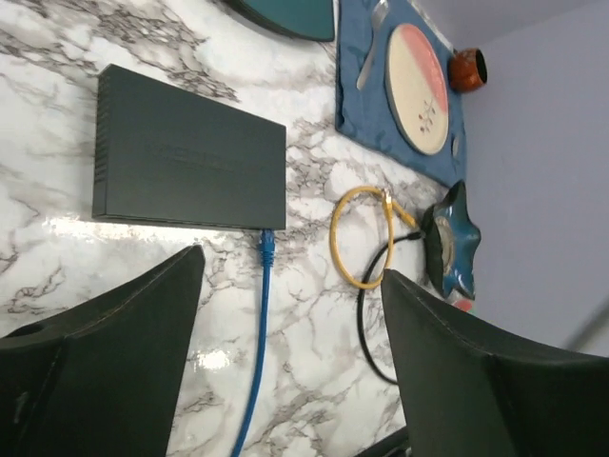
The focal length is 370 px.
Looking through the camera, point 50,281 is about 0.228 m away.
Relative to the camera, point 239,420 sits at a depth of 0.325 m.
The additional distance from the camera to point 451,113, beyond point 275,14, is 0.363 m.
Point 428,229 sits 0.585 m from the camera.
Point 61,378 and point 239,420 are 0.294 m apart.
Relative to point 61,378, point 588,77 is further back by 0.587 m.
